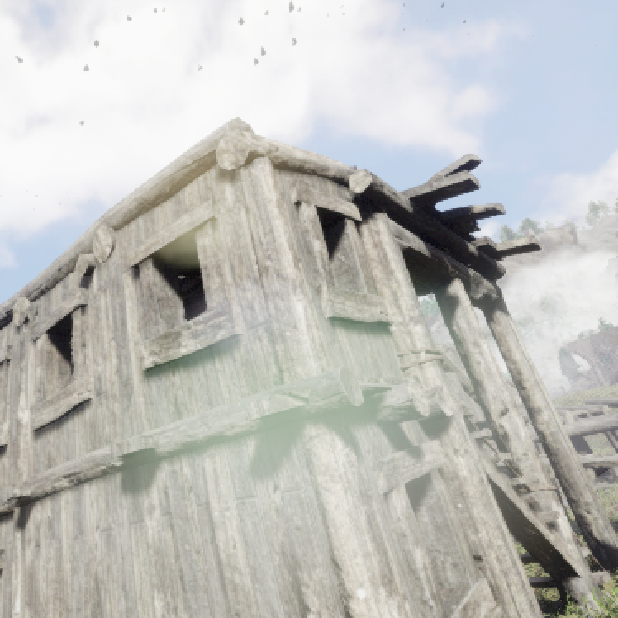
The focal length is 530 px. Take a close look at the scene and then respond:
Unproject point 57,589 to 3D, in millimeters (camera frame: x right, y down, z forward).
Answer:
(-2724, 3008, 5559)

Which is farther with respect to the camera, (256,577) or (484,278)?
(484,278)

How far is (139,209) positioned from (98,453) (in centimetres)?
278

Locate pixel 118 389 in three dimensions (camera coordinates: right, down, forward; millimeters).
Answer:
(-2123, 885, 5670)

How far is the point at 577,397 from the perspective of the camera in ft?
122

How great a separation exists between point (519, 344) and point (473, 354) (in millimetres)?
2373

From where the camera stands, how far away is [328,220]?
6.21 meters

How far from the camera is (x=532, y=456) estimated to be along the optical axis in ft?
25.1

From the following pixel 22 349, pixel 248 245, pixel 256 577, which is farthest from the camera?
pixel 22 349

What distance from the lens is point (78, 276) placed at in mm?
6582

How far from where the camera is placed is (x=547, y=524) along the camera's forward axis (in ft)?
23.2

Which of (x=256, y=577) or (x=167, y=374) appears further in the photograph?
(x=167, y=374)

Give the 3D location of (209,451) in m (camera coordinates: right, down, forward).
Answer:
(-0.92, 1.27, 4.75)

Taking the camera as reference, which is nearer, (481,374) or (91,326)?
(91,326)

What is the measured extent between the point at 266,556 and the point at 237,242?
267 centimetres

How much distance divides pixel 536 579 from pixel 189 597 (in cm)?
548

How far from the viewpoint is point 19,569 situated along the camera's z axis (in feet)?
20.0

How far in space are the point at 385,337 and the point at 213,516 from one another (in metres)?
2.67

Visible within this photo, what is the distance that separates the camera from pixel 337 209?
6077 mm

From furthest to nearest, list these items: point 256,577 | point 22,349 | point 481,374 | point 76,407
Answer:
point 481,374 → point 22,349 → point 76,407 → point 256,577

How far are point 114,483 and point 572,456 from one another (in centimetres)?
743

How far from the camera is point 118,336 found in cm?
583

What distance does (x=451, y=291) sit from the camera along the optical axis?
8376 mm
